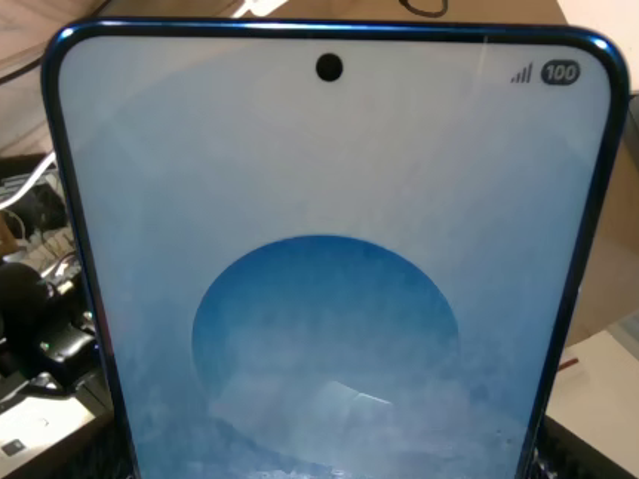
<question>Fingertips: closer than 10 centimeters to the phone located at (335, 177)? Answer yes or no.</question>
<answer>yes</answer>
